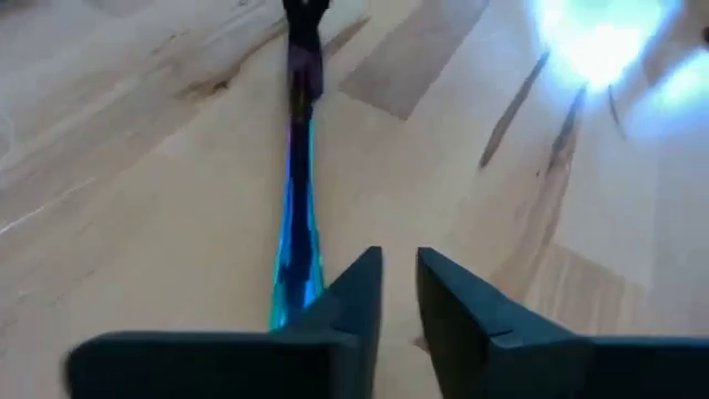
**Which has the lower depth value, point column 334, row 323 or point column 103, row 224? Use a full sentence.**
Point column 334, row 323 and point column 103, row 224 differ in depth, and the closer of them is point column 334, row 323.

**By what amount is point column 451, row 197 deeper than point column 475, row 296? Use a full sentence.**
The distance from the camera to point column 451, row 197 exceeds that to point column 475, row 296 by 9.2 centimeters.

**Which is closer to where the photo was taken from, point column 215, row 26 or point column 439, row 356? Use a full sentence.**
In the depth comparison of point column 215, row 26 and point column 439, row 356, the closer one is point column 439, row 356.

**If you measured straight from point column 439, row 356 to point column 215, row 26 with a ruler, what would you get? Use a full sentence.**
Measured point to point, point column 439, row 356 and point column 215, row 26 are 22.5 centimeters apart.

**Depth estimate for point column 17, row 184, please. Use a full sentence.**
From the lens, point column 17, row 184 is about 14.0 centimeters away.

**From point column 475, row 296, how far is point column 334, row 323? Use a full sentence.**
The actual distance between point column 475, row 296 and point column 334, row 323 is close to 3.0 centimeters.

